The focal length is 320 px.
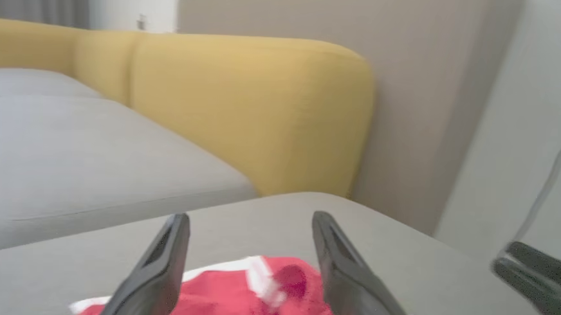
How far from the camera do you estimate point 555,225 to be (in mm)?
882

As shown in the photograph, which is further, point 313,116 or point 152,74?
point 152,74

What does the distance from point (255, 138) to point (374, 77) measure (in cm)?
38.8

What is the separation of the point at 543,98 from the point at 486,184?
0.270m

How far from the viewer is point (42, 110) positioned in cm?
95.8

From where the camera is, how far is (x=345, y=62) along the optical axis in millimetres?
811

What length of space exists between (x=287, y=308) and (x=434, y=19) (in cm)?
83.4

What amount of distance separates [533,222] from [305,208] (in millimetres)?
749

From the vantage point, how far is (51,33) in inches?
86.81

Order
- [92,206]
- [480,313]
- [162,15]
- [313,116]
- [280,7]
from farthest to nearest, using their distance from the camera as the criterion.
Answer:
1. [162,15]
2. [280,7]
3. [313,116]
4. [92,206]
5. [480,313]

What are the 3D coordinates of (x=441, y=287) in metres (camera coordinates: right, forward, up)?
(0.209, 0.408, -0.169)

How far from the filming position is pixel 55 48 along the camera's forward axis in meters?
2.242

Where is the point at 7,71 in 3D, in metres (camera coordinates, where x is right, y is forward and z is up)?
(-1.642, 1.770, 0.531)

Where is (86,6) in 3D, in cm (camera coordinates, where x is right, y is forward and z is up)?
(-193.3, 310.5, 152.1)

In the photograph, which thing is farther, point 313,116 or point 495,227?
point 495,227

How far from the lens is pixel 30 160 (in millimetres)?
592

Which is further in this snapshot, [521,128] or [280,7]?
[280,7]

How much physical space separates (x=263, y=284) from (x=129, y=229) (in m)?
0.221

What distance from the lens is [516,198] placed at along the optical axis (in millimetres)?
942

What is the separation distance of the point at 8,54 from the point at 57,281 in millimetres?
2627

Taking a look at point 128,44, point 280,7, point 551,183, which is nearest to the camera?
point 551,183

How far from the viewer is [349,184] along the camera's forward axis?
0.961m

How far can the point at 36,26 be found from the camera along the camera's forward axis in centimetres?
217.7
